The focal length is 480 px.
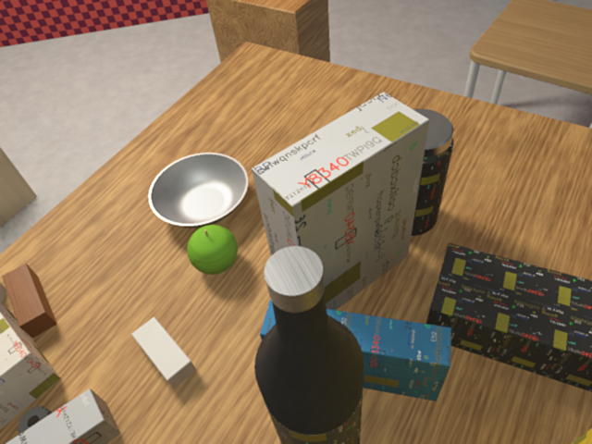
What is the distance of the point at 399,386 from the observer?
475 mm

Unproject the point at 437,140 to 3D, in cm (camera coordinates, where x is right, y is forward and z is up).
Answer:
(15.1, 50.8, 8.7)

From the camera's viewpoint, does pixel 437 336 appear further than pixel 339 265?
No

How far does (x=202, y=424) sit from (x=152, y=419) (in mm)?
55

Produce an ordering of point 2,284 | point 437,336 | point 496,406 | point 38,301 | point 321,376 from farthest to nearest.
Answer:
point 2,284 → point 38,301 → point 496,406 → point 437,336 → point 321,376

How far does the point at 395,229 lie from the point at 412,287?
0.283 feet

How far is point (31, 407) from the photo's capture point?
0.505m

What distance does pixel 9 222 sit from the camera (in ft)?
5.917

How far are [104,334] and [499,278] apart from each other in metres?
0.455

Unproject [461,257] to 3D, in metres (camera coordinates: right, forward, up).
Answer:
(0.180, 0.518, -0.039)

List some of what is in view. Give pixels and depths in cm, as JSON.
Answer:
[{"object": "bowl", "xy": [198, 190], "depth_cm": 70.4}, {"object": "box", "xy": [348, 193], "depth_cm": 42.4}, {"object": "block", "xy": [164, 352], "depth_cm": 52.0}, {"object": "bottle", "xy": [308, 357], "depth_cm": 28.2}]

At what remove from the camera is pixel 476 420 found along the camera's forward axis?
471 mm

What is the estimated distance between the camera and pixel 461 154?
0.708 metres

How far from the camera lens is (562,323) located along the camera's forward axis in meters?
0.460

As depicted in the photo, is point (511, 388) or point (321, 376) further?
point (511, 388)

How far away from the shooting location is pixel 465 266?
20.06 inches

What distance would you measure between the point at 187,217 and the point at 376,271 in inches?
10.94

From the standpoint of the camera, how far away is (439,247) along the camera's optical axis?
606 mm
